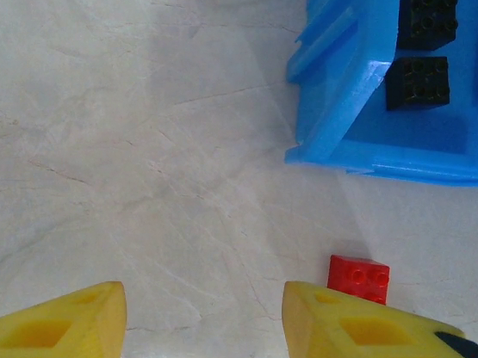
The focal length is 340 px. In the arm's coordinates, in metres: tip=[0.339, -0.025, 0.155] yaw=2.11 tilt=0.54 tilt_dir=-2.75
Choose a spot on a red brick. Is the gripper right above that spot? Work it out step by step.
Red brick: pixel (358, 279)
Where the gripper would land: (184, 241)
Offset right in the picture ≈ 0.110 m
Offset up in the picture ≈ -0.023 m
Picture right, in the arm's axes = (cos(yaw), sin(yaw)) = (cos(2.11), sin(2.11)) = (-0.513, 0.858)
Picture up, in the arm's axes = (-sin(yaw), cos(yaw)) = (-0.858, -0.513)
Move = offset right * picture right + offset up * picture up = 0.110 * (-0.513, 0.858) + (-0.023) * (-0.858, -0.513) = (-0.037, 0.106) m
Target = tip + move = (0.339, -0.025) + (-0.037, 0.106) = (0.302, 0.081) m
Length of the move = sqrt((-0.037)^2 + 0.106^2) = 0.112 m
Lined up (within 0.02 m)? 0.112 >= 0.02, so no
